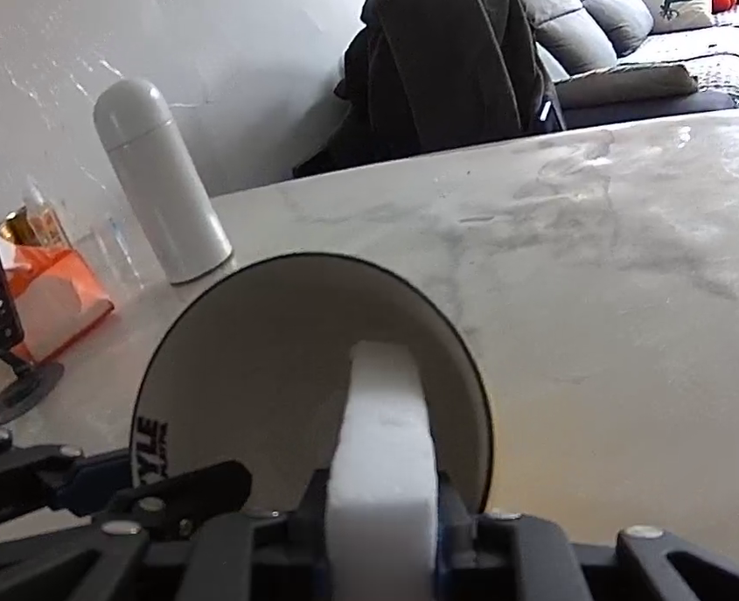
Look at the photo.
From where this photo was taken, how far away is point [259, 319] in centimetres? Digits only. 18.9
Point [24, 102] — depth in centimetres? Digits only. 86.8
Report the depth value at point [408, 135]. Use centimetres. Digits only. 115.3
Which is farther out, point [428, 96] or point [17, 177]? point [428, 96]
What's the depth of point [170, 260] in this frame in centimetres? Digits only. 56.1
Distance of point [637, 583] from camera < 11 cm? yes
Tell me the distance between point [24, 102] and point [170, 260]. Use centimetres. Digits only. 54.2
Give the 3D distance separating point [17, 177] and point [637, 583]. Use centimetres. Digits only. 99.8
